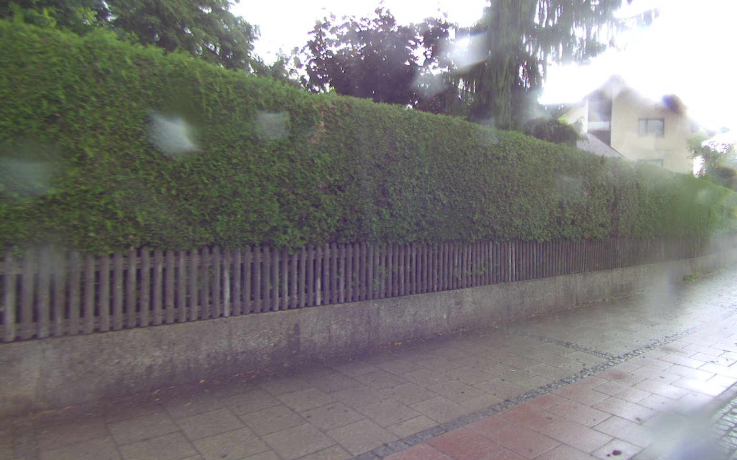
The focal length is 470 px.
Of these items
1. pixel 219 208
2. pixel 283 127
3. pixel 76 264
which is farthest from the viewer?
pixel 283 127

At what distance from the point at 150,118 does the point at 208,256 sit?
1.11m

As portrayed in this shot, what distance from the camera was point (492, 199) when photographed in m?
6.05

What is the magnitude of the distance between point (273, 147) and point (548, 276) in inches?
188

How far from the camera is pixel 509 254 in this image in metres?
6.59

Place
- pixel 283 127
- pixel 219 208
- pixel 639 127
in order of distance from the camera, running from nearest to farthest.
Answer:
pixel 219 208 < pixel 283 127 < pixel 639 127

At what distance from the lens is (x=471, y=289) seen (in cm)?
591

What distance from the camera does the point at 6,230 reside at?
10.3ft

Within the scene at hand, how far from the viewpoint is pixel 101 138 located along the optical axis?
3.42 meters

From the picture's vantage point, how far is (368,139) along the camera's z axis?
4.83m

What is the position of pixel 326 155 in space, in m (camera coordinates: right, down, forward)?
(-0.39, -0.68, 4.51)

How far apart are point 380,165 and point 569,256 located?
4255mm

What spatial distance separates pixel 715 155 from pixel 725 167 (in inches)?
88.2

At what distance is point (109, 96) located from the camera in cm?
346

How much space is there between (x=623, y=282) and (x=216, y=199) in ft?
25.5

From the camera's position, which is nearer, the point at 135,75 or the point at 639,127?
the point at 135,75

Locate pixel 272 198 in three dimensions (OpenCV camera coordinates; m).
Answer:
(-0.84, -0.27, 4.22)

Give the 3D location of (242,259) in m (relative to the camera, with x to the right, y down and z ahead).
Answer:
(-1.08, 0.24, 4.12)

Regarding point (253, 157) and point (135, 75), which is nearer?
point (135, 75)

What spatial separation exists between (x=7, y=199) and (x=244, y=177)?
5.17 ft

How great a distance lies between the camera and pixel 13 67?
124 inches

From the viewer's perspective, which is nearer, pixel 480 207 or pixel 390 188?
pixel 390 188

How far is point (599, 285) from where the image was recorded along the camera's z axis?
810 centimetres
